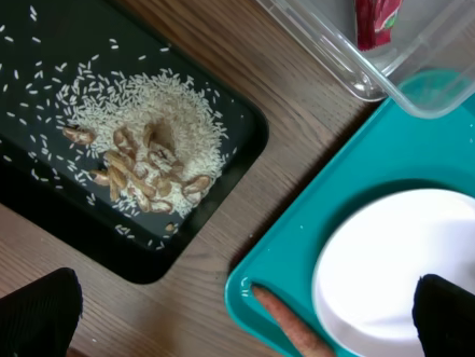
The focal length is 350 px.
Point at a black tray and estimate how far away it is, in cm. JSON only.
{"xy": [81, 18], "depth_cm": 27.8}
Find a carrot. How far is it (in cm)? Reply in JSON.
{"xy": [298, 331], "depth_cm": 33.9}
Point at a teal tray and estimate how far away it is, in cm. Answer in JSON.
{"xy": [469, 152], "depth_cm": 30.9}
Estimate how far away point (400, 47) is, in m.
0.286
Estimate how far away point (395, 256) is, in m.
0.330
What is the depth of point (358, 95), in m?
0.297
